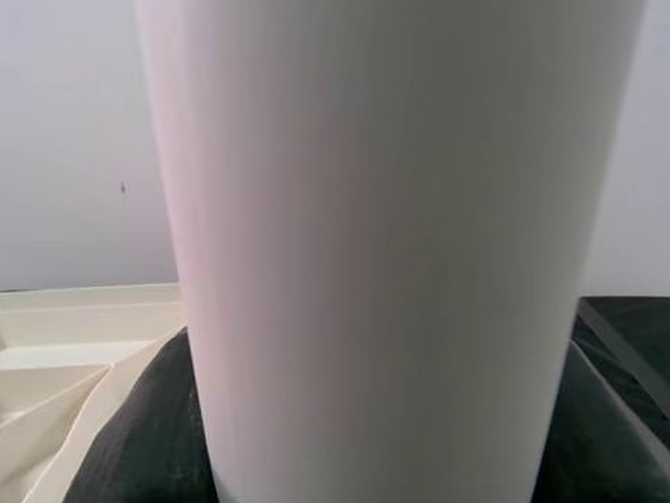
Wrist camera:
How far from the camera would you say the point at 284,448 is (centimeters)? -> 5.4 cm
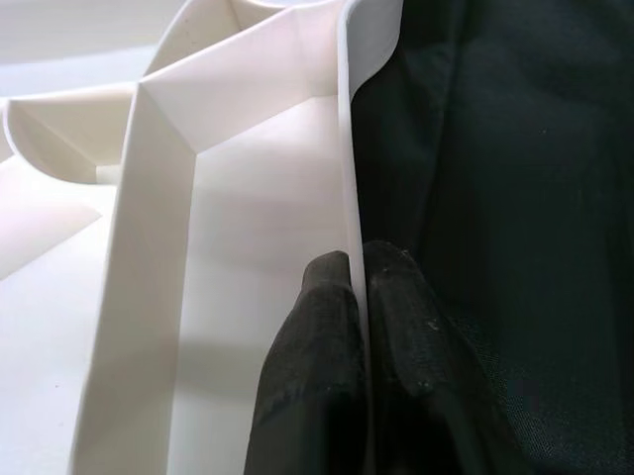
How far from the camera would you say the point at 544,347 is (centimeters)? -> 9.6 cm
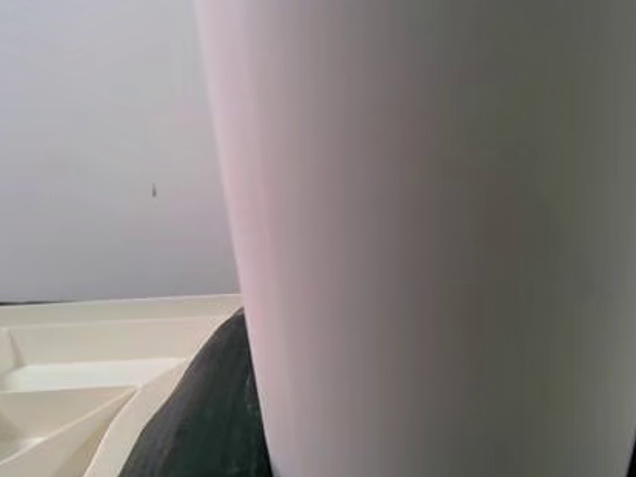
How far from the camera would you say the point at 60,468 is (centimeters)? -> 34.4 cm
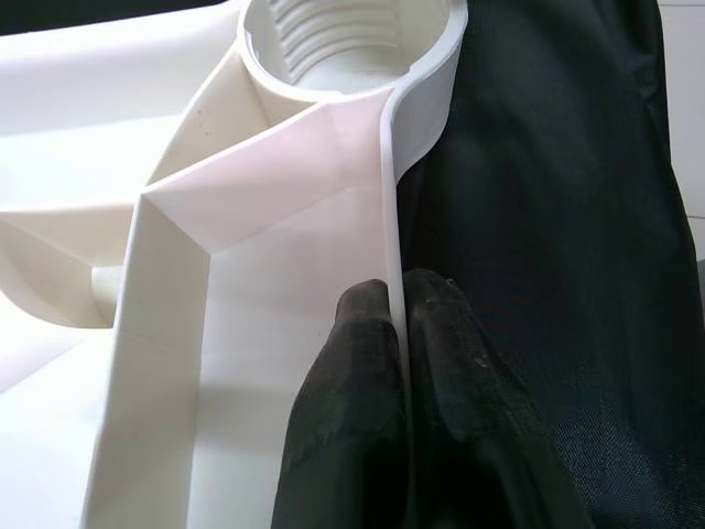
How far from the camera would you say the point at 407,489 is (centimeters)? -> 6.3 cm
